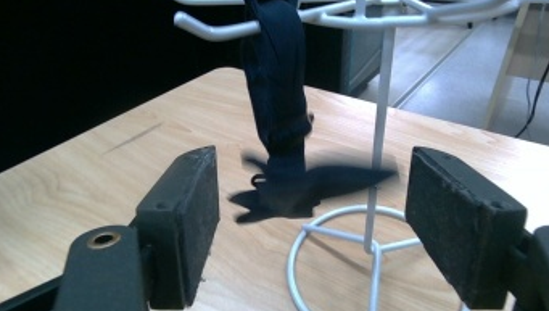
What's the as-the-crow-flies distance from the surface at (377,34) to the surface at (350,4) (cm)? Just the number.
184.5
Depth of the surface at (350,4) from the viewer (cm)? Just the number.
14.8
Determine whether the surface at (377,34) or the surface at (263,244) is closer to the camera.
surface at (263,244)
